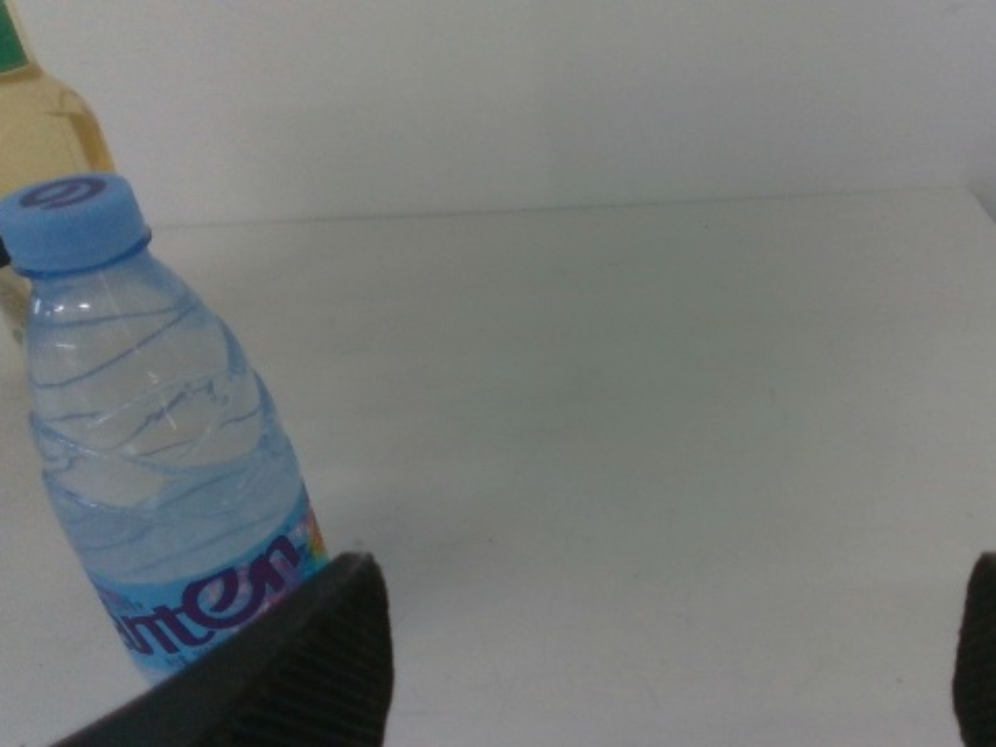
In the photo, the bottle @ <175, 486> is found to the left of the gripper.
Projected onto the approach axis, the distance from the fingertips to the bottle @ <175, 486> comes to 12.3 cm.
